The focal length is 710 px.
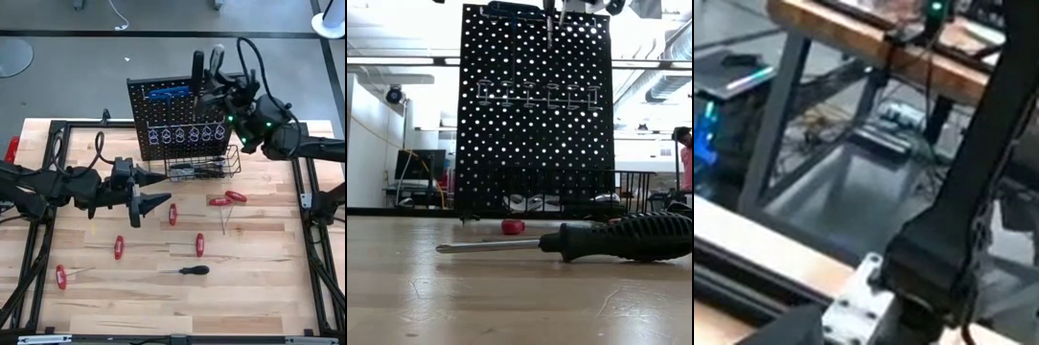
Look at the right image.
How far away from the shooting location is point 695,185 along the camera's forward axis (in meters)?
2.242

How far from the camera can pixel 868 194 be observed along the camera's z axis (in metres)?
3.007

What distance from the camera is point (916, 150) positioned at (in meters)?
3.218

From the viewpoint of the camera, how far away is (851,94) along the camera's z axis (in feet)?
11.145

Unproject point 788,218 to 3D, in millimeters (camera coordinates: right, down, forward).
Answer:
(-271, 166, 2565)

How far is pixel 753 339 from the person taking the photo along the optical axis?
0.092m

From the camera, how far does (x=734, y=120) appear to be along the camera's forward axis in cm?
224.6

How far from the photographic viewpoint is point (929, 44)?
1.973 meters

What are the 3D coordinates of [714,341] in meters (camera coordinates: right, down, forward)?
(-0.135, 0.154, 0.647)

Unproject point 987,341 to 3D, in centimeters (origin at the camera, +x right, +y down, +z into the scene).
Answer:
(13.6, 18.9, 76.5)

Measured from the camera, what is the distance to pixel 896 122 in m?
3.496

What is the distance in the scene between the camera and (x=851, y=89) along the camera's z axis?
3407mm
